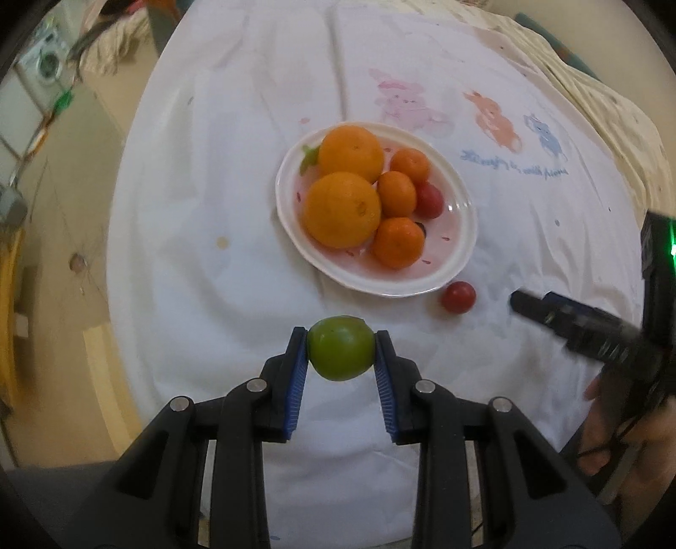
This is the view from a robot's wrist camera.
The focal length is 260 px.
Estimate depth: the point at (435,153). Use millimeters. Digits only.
258
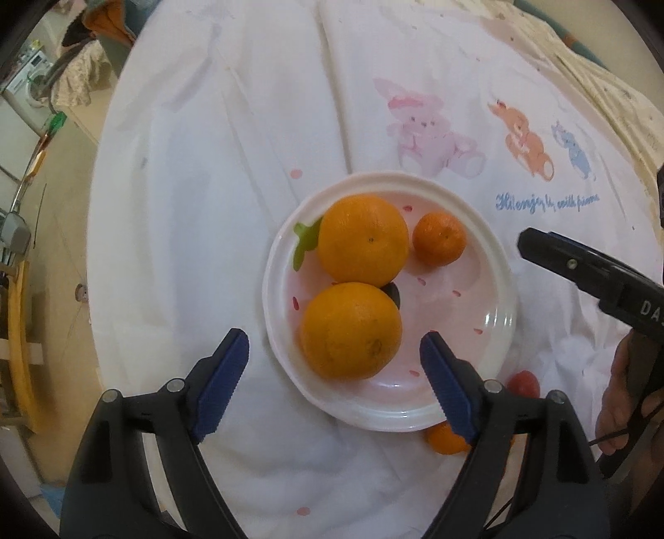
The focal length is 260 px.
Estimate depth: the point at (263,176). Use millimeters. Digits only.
197
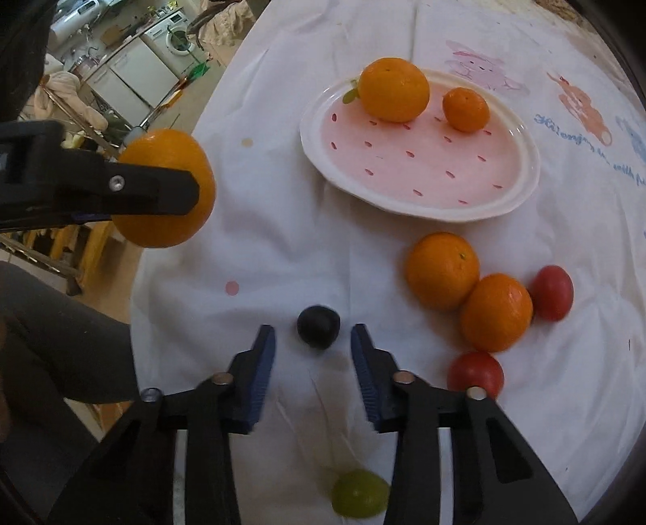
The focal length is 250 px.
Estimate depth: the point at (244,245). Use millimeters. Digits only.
170
